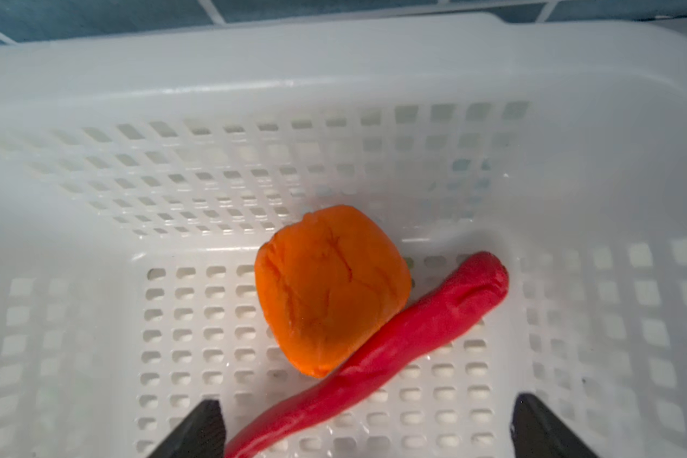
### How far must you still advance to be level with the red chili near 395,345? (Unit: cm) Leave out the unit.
5.2

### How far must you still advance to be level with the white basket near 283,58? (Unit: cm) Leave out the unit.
3.6

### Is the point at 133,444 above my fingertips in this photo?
nope

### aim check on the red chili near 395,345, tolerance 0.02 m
nope

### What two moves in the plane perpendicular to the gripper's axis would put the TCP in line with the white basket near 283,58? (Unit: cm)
left 1.8, up 7.7

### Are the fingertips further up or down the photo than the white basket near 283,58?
down

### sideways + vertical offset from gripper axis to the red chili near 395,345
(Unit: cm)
right 1.6, down 3.1

